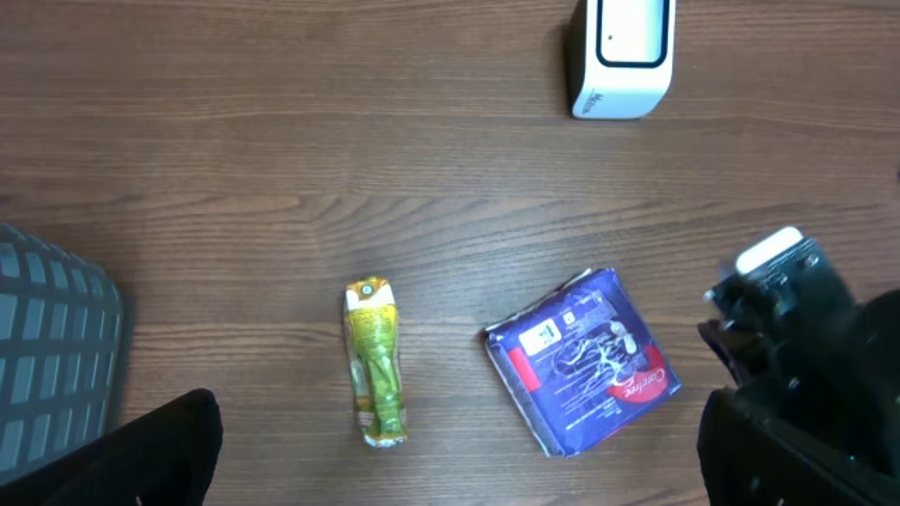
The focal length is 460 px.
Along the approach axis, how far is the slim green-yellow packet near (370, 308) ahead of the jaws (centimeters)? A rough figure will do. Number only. 25
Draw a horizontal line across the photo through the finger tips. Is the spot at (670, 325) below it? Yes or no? No
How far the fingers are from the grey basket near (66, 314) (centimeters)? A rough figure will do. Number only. 34
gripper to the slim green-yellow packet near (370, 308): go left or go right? left
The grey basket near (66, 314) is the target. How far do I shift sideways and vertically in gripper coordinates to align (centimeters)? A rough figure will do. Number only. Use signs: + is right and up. -27, -10
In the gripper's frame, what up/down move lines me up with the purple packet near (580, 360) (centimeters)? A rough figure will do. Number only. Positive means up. -18
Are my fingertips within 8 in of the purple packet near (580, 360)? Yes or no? No
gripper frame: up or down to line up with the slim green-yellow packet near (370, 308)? down
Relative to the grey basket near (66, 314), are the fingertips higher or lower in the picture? Lower
